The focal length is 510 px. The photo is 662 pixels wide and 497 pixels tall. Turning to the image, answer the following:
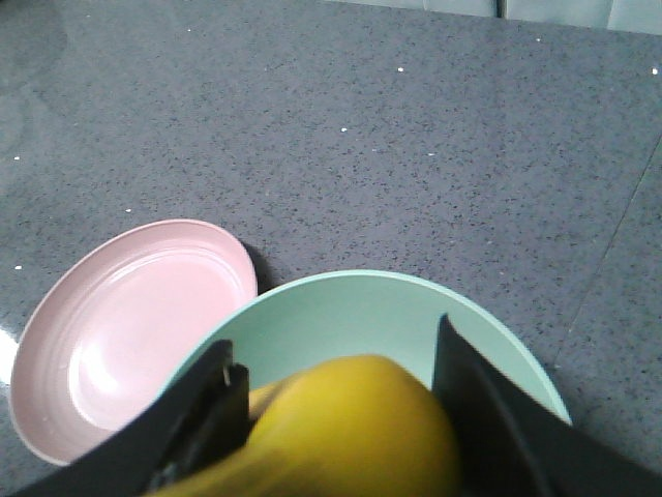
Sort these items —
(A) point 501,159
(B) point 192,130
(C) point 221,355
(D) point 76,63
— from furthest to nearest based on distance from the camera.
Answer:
(D) point 76,63
(B) point 192,130
(A) point 501,159
(C) point 221,355

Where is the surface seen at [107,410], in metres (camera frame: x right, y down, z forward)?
(-0.157, 0.124, 0.366)

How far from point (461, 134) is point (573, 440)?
0.401 meters

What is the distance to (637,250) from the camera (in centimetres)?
33.9

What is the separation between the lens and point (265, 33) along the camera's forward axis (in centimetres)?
63.8

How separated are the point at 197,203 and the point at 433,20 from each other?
325 millimetres

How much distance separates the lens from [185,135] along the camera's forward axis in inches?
21.77

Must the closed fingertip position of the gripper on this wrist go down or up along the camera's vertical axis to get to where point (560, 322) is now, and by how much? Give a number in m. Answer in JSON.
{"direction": "down", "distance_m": 0.022}

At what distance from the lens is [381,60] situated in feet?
1.780

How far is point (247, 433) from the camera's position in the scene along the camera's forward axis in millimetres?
112

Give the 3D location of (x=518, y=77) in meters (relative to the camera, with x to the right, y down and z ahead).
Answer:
(0.175, -0.146, 0.471)

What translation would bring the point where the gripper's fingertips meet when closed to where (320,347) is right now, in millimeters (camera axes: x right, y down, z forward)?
(-7, 33, 182)

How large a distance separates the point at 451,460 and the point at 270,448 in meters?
0.032

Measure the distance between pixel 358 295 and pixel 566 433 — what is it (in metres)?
0.202

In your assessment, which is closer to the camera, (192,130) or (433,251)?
(433,251)

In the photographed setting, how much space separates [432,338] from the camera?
10.73 inches

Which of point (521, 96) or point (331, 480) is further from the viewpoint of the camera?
point (521, 96)

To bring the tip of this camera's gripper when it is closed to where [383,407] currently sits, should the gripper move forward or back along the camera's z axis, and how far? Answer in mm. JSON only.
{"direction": "back", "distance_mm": 31}

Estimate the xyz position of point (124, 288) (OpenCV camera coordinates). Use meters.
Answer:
(-0.172, 0.044, 0.433)

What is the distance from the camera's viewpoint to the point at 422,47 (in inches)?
21.17

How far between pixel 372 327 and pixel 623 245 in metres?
0.186

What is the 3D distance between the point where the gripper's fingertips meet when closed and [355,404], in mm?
31

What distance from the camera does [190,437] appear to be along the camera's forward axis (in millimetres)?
78

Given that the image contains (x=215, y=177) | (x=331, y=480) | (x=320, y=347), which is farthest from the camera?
(x=215, y=177)

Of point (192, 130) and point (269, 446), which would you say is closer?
point (269, 446)

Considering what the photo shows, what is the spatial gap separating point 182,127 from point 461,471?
530mm

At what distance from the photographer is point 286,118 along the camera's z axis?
52.5 centimetres
